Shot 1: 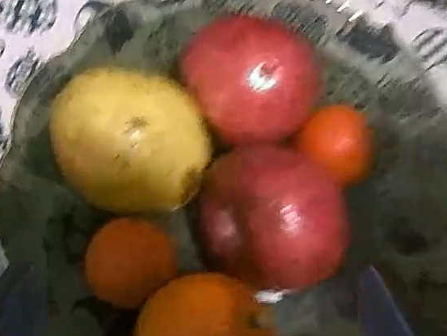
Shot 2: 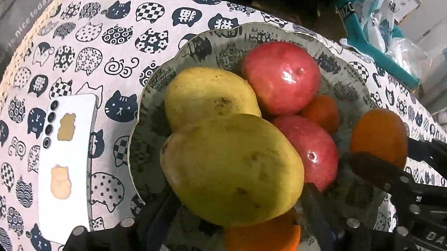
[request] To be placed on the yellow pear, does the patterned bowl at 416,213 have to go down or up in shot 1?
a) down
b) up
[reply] b) up
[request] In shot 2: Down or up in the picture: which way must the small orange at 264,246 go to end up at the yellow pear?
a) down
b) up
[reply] b) up
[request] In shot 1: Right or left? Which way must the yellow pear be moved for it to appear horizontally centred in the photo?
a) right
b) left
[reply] a) right
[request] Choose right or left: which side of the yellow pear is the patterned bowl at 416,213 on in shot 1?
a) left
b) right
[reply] b) right
